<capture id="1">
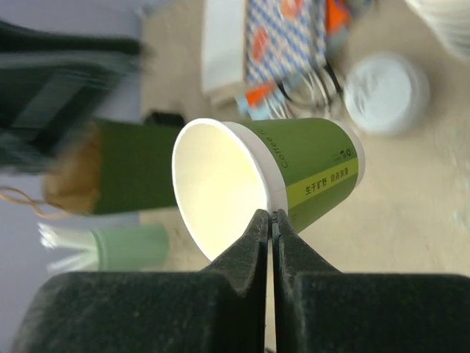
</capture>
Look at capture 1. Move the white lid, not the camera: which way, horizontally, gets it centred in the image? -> Left.
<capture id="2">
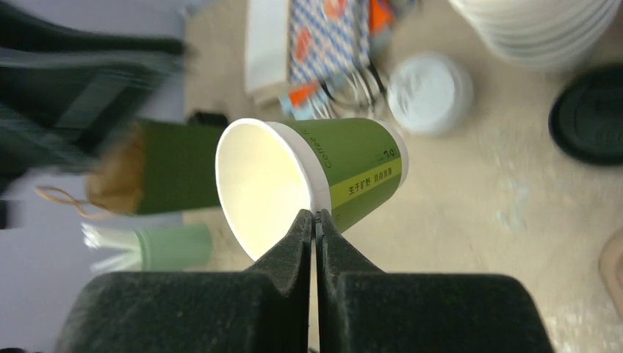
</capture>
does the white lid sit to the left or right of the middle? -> Right.
